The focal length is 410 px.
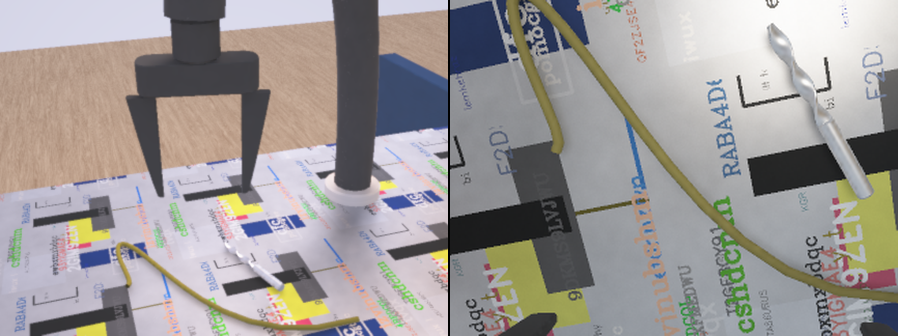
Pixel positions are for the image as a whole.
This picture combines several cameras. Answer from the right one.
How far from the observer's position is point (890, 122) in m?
0.249

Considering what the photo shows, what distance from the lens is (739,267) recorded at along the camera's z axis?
273mm

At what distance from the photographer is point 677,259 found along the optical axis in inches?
10.95

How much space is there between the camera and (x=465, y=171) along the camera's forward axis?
0.288 meters

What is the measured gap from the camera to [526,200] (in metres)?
0.286

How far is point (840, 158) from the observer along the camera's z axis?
0.247 metres

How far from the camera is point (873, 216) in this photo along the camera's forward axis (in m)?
0.258
